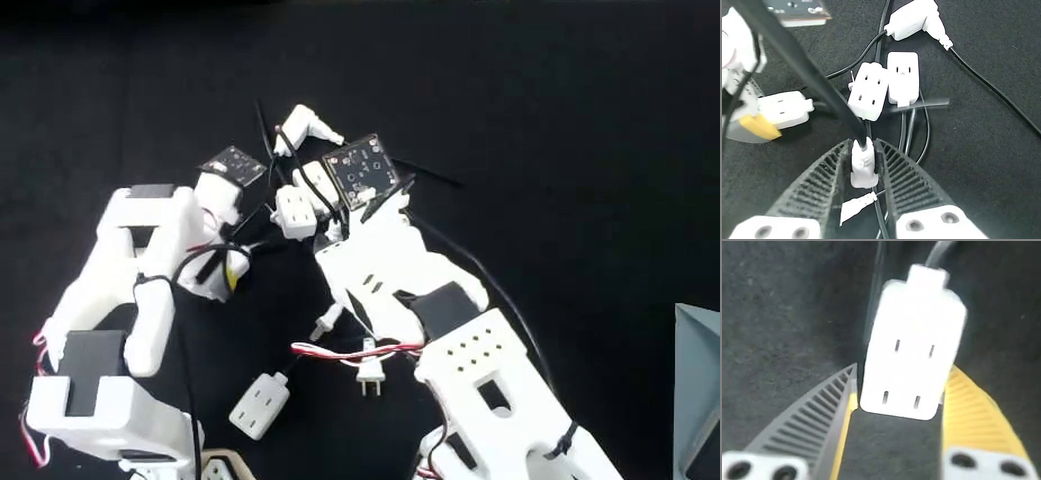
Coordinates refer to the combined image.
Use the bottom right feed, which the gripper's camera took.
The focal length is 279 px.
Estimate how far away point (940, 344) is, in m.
0.091
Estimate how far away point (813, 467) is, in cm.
7.4
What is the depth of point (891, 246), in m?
0.101
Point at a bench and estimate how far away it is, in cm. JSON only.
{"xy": [759, 278], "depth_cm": 10.6}
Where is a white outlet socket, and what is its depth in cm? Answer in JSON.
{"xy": [913, 351], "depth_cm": 9.3}
